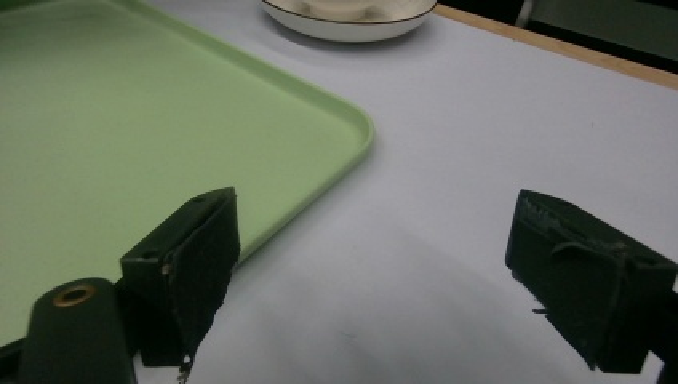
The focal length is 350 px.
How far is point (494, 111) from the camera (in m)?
0.264
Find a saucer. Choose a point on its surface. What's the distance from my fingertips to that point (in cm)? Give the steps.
Where the fingertips would meet: at (365, 212), depth ≈ 11.2 cm
Saucer: at (397, 21), depth ≈ 29.6 cm
Forward = object depth − fingertip depth = 29.6 − 11.2 = 18.4 cm
Right of the fingertips ≈ 4.1 cm
Down from the fingertips ≈ -15.2 cm
Straight-line distance = √(forward² + right² + down²) = √(18.4² + 4.1² + (-15.2)²) = 24.2 cm
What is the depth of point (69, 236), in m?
0.166
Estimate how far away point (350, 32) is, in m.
0.296
